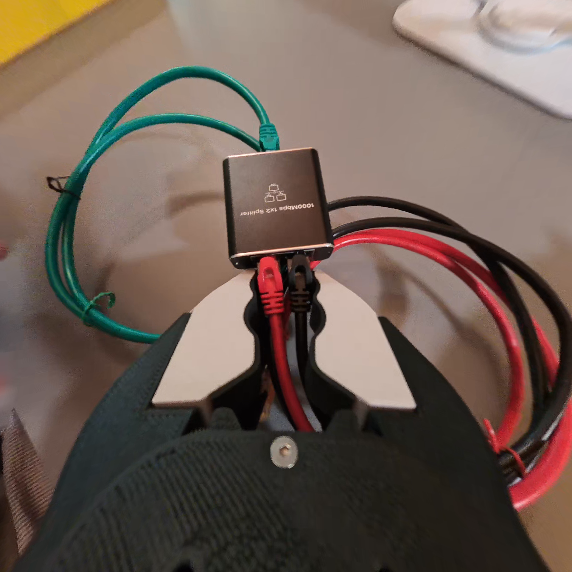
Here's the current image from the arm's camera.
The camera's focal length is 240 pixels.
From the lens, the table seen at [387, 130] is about 22.4 centimetres away.
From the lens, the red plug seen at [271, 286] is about 11.2 centimetres away.
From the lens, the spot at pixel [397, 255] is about 18.6 centimetres away.
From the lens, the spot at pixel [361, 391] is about 6.7 centimetres away.
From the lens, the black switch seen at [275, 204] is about 11.9 centimetres away.
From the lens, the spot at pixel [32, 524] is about 18.1 centimetres away.
